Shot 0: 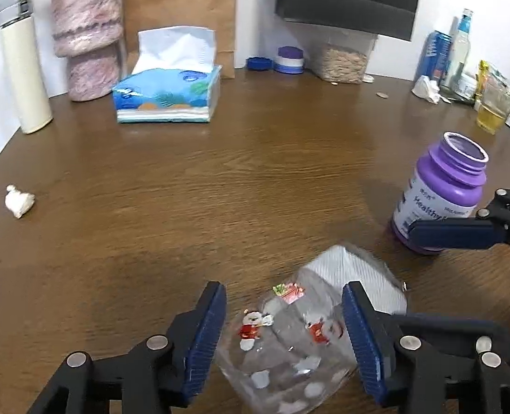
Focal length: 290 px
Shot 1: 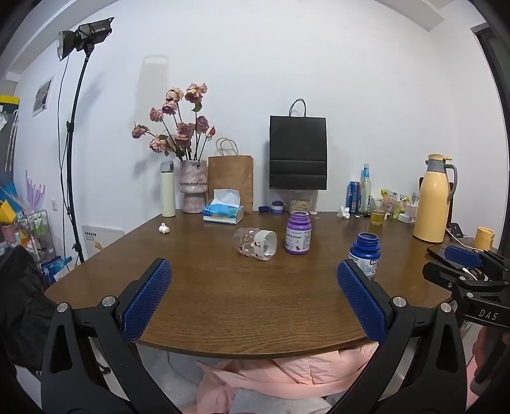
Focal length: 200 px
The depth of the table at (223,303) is 28.1 cm.
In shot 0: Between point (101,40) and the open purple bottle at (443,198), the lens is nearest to the open purple bottle at (443,198).
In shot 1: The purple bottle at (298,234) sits 46.2 cm from the camera.
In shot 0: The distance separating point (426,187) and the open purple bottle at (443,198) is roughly 1.6 cm.
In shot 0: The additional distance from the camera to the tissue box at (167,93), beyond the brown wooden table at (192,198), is 6.7 cm.
